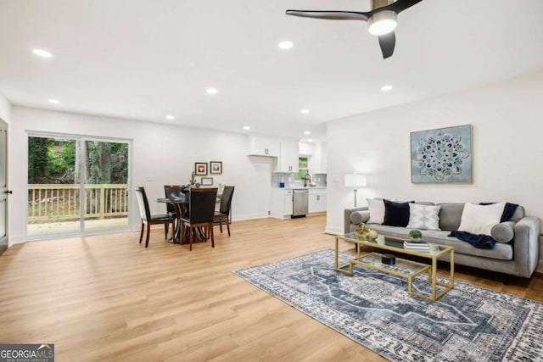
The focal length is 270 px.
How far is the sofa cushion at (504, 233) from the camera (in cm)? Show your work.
Edges: (490, 232), (514, 232)
Real span ≈ 25.6 cm
Apparent span = 514 - 490 = 24 px
Distance from the camera = focal length × real span / apparent span = 270 × 25.6 / 24 = 288.0 cm
